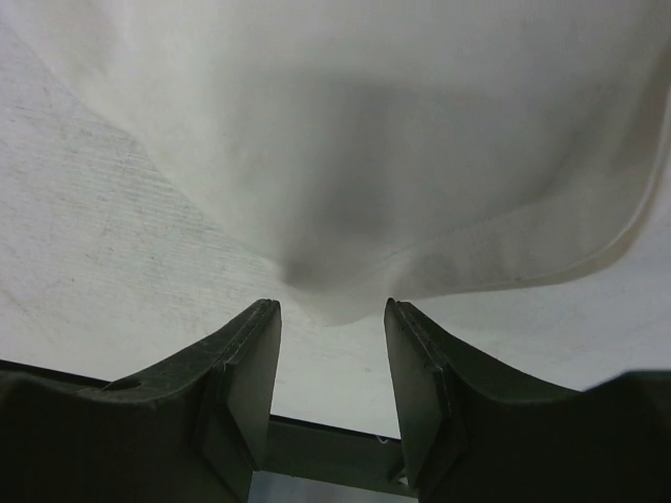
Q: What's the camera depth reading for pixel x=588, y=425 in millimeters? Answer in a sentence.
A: In camera coordinates, pixel x=588, y=425 has a depth of 37 millimeters.
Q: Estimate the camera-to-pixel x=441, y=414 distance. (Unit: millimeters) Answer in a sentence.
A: The camera sees pixel x=441, y=414 at a depth of 74 millimeters.
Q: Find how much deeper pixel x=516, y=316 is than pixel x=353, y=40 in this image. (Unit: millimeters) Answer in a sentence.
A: In this image, pixel x=516, y=316 is behind pixel x=353, y=40 by roughly 69 millimeters.
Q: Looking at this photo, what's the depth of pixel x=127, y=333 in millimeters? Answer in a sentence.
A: Pixel x=127, y=333 is at a depth of 227 millimeters.
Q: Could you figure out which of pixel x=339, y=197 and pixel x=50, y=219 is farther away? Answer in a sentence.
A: Between pixel x=50, y=219 and pixel x=339, y=197, the one that lies farther from the camera is pixel x=50, y=219.
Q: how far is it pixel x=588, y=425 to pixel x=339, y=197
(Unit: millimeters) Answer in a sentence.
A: A straight line from pixel x=588, y=425 to pixel x=339, y=197 would be 103 millimeters long.
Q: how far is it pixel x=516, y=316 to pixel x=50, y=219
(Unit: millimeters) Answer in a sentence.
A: The distance from pixel x=516, y=316 to pixel x=50, y=219 is 190 millimeters.
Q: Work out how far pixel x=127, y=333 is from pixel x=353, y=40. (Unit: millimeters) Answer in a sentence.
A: Measured in 3D, the distance from pixel x=127, y=333 to pixel x=353, y=40 is 200 millimeters.
